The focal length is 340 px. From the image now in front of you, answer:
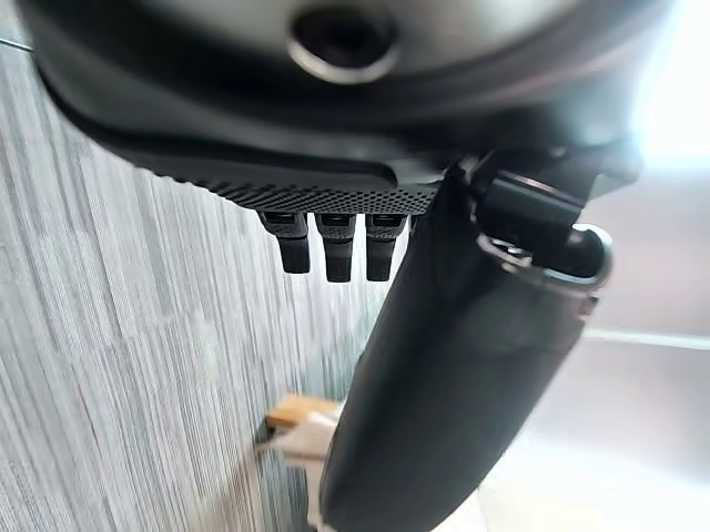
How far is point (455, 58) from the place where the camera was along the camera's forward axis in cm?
4.7

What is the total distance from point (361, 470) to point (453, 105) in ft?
0.256

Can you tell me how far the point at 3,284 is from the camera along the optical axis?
481 mm

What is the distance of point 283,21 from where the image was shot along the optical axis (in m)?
0.043

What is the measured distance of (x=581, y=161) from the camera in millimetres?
61

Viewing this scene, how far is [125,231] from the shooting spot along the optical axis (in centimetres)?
62.1

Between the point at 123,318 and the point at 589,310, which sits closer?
the point at 589,310

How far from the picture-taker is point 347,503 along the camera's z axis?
81mm

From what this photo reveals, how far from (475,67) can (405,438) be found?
0.070m

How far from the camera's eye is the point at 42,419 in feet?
1.797

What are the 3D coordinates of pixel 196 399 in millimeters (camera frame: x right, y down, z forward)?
(-412, 285, 796)

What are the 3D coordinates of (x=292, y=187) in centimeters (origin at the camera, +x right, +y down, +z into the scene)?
(-1.9, -2.2, 8.1)

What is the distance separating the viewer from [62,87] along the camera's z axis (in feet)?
0.172

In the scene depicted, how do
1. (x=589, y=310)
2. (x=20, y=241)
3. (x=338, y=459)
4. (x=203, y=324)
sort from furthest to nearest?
1. (x=203, y=324)
2. (x=20, y=241)
3. (x=338, y=459)
4. (x=589, y=310)

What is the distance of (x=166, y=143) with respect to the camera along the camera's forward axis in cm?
6.0

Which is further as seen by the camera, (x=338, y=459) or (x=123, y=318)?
(x=123, y=318)

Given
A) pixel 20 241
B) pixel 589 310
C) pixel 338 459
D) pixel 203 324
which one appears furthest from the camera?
pixel 203 324

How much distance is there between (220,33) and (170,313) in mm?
790

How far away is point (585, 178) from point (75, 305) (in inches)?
29.36

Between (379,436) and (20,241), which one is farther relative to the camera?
(20,241)

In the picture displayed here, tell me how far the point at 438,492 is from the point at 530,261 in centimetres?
5.6

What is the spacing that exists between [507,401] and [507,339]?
0.048 feet

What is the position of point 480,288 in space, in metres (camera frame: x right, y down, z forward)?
(0.019, 0.002, 0.058)
